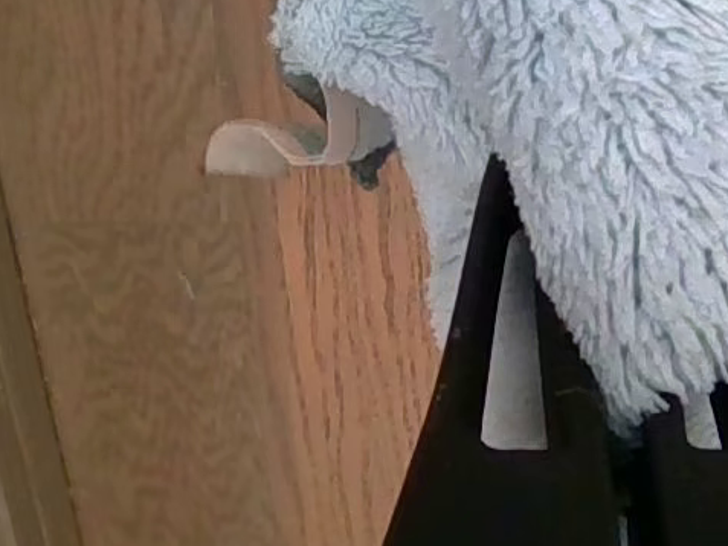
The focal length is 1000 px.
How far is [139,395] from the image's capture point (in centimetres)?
57.5

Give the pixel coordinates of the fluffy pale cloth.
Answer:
(689, 12)

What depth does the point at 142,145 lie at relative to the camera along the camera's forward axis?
19.72 inches

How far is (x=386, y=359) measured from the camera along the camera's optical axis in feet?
1.793

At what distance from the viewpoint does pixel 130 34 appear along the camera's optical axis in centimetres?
47.4

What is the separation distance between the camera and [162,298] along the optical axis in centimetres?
54.2

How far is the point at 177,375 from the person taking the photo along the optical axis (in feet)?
1.856

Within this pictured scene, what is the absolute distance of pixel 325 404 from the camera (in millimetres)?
566

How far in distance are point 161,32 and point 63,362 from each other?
0.646 feet

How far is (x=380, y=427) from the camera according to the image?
0.570 meters

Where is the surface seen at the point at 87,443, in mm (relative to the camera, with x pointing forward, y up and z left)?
(594, -94, 152)

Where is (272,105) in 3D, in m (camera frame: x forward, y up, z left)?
(0.484, 0.080, 0.043)
